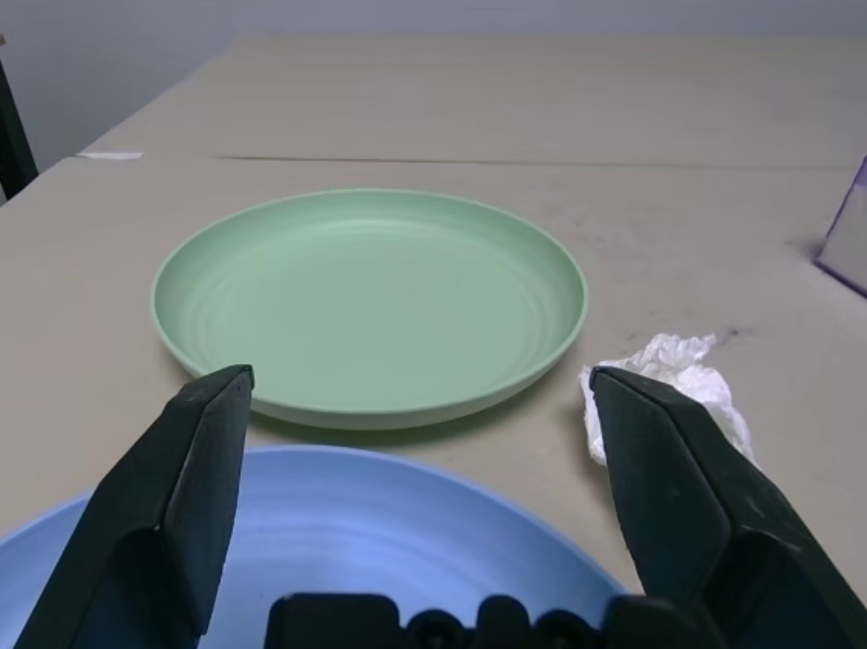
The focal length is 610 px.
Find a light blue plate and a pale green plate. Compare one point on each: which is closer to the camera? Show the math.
Light blue plate: pixel (330, 518), depth ≈ 19.0 cm
Pale green plate: pixel (382, 309), depth ≈ 30.2 cm
Compare the depths: 19.0 < 30.2
Closer: light blue plate
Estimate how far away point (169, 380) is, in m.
0.268
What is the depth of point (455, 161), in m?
0.515
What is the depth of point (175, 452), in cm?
9.0
